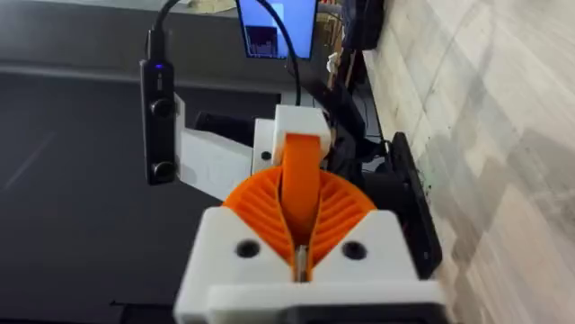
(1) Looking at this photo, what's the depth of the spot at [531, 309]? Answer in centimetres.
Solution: About 21.8cm from the camera.
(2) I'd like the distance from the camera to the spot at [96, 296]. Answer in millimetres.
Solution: It's 1834mm away.
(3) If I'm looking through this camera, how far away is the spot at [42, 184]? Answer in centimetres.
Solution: Around 230.3cm.
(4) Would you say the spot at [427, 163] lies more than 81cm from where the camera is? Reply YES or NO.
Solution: NO.
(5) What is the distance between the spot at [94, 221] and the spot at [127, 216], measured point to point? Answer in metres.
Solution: I'd say 0.198m.
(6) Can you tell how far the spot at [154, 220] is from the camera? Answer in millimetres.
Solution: 2173mm or so.
